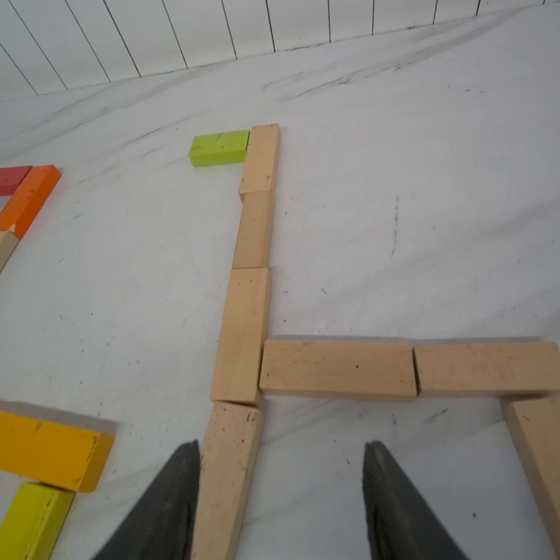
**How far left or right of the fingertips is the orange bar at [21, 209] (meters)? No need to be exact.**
left 0.27 m

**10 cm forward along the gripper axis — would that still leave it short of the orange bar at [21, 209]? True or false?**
true

